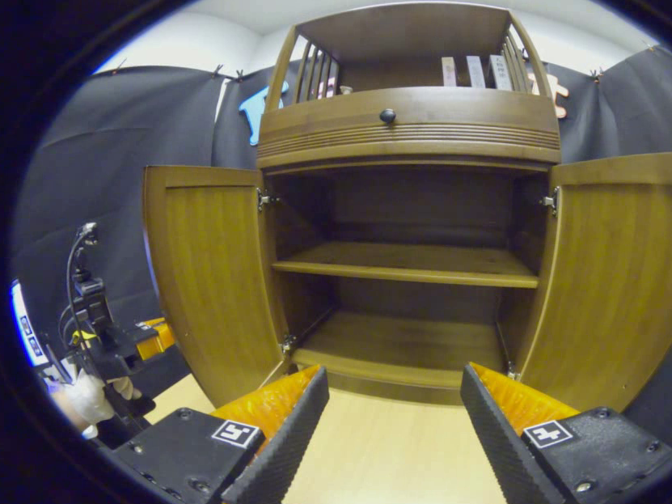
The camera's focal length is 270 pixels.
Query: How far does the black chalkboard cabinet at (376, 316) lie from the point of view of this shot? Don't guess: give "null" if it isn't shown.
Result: null
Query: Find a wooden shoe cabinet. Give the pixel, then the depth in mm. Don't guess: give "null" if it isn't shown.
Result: (407, 126), 365 mm
